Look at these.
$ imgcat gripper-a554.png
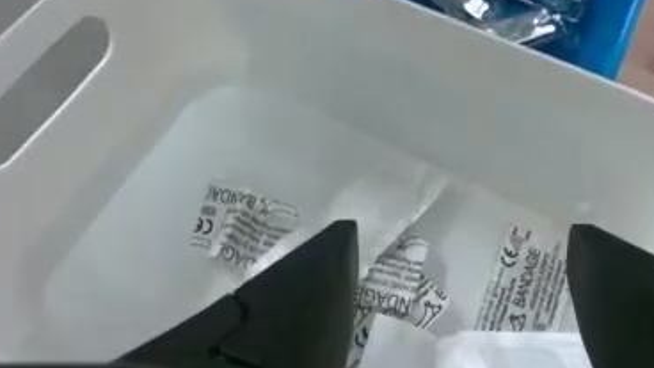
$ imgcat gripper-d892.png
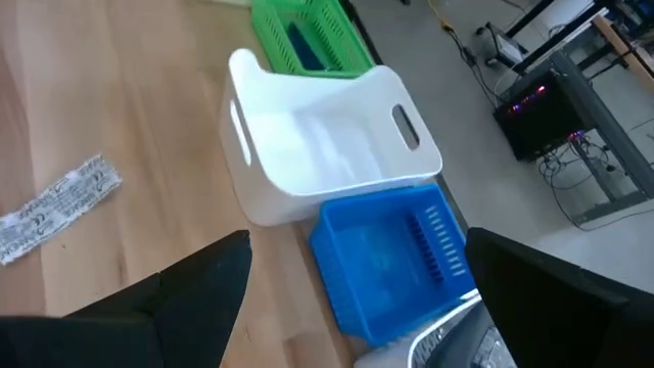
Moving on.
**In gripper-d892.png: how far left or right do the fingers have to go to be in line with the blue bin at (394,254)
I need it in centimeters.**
5.2cm to the right

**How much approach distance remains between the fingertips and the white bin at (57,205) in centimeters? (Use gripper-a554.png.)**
7.8cm

